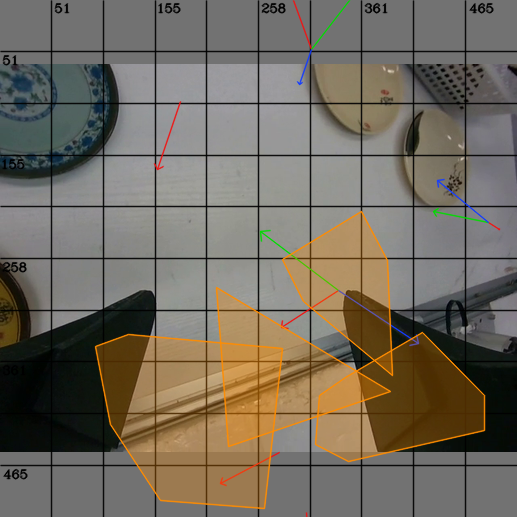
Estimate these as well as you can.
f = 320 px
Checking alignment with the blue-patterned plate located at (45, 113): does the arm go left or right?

Pretty sure it's left.

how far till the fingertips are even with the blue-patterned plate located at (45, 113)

Approximately 18.1 cm.

